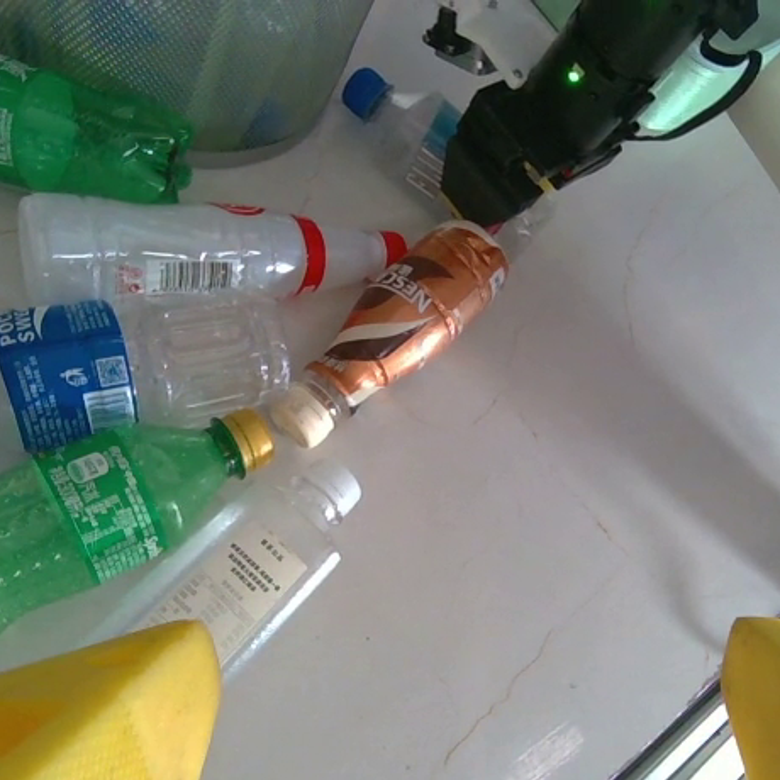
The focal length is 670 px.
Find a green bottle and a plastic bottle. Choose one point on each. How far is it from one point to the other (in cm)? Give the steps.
Green bottle: pixel (7, 546), depth ≈ 24.5 cm
Plastic bottle: pixel (87, 246), depth ≈ 29.9 cm
Offset across the image ≈ 12.4 cm
Depth offset = 29.9 − 24.5 = 5.4 cm
Distance = √(offset across the image² + depth offset²) = √(12.4² + 5.4²) = 13.5 cm
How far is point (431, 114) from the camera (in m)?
0.46
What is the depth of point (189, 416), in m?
0.31
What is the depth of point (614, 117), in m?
0.36
